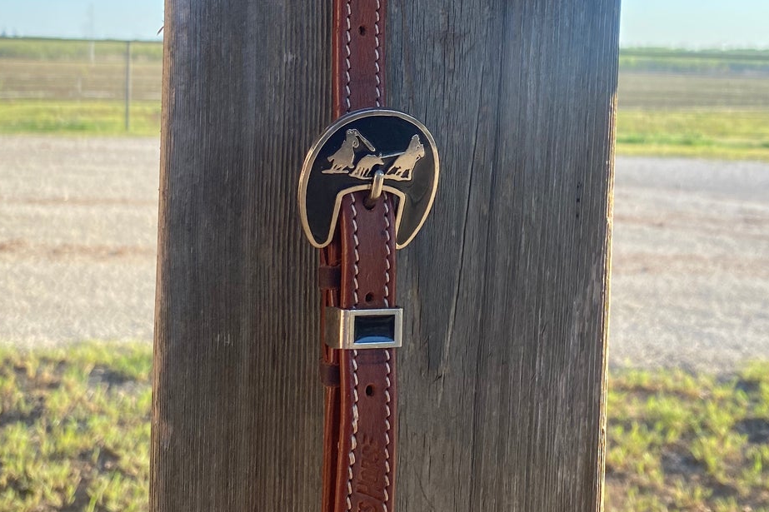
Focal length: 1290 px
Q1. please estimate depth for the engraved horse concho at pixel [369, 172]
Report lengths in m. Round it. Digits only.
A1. 0.39

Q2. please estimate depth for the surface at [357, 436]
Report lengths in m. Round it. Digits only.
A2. 0.39

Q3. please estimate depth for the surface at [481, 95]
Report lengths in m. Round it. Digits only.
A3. 0.43

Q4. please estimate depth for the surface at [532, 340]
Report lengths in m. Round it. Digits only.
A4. 0.43

